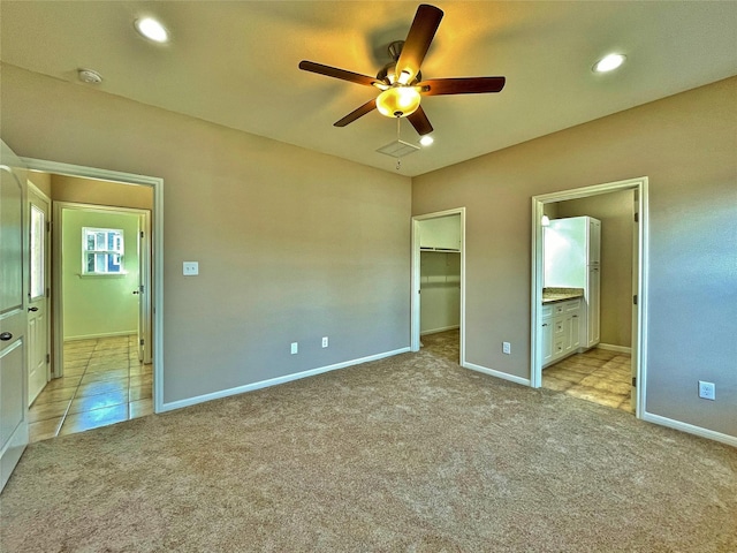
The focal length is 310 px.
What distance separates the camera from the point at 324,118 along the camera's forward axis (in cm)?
285

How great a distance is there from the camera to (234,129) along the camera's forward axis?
309 cm

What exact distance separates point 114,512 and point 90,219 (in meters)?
5.92

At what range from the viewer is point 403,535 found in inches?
58.2

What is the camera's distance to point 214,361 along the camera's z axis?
3012 millimetres

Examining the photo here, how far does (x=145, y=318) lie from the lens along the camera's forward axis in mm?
4059

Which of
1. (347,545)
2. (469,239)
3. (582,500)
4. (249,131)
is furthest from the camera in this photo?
(469,239)

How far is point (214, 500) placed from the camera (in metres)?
1.70

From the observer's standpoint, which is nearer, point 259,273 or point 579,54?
point 579,54

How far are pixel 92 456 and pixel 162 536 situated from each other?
1096mm

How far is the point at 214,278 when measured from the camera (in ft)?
9.89

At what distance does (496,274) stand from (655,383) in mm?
1686

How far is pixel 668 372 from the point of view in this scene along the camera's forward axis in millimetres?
2514

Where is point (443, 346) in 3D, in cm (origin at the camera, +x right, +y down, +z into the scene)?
(124, 115, 505)

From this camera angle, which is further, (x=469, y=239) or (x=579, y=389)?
(x=469, y=239)

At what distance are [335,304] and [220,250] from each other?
149 centimetres

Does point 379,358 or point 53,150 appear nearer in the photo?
point 53,150

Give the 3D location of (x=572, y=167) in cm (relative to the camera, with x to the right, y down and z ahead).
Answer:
(203, -108, 304)

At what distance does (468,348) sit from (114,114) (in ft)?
14.2

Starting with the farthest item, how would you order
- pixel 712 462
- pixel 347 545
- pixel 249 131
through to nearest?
1. pixel 249 131
2. pixel 712 462
3. pixel 347 545

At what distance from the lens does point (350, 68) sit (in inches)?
83.5

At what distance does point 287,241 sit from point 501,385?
9.45 feet

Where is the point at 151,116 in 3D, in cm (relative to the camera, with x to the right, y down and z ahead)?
(-189, -139, 267)
